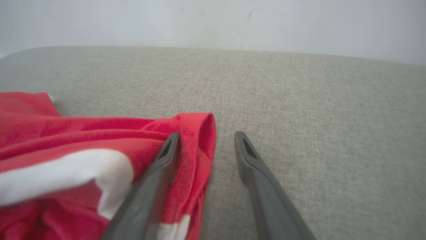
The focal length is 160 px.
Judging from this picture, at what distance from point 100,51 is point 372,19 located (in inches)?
17.11

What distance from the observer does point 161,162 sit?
0.267ft

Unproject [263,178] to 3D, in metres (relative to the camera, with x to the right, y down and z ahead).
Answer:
(0.022, 0.021, 0.074)

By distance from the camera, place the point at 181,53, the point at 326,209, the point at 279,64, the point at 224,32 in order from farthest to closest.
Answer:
1. the point at 224,32
2. the point at 181,53
3. the point at 279,64
4. the point at 326,209

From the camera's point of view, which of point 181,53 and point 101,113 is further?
point 181,53

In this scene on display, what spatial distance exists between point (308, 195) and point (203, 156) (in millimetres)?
59

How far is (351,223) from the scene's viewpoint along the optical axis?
0.071m

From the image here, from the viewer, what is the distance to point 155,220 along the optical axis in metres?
0.066

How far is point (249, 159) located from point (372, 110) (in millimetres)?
101

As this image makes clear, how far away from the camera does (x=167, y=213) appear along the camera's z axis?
7.8cm

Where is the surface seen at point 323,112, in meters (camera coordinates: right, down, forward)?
(0.077, -0.014, 0.114)

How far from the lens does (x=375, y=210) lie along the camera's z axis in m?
0.073

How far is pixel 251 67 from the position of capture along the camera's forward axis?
0.165 metres

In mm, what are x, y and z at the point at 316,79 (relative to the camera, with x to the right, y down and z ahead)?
(89, -46, 141)

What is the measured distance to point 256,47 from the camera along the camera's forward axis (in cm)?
34.6

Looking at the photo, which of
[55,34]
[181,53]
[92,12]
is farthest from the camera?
[55,34]

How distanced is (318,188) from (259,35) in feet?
1.096

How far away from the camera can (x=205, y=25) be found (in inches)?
13.51

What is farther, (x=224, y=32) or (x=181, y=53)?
(x=224, y=32)

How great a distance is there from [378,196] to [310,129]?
1.87 inches

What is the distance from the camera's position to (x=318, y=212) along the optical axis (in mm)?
75

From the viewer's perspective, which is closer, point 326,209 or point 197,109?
point 326,209

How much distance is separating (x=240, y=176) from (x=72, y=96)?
18.2cm
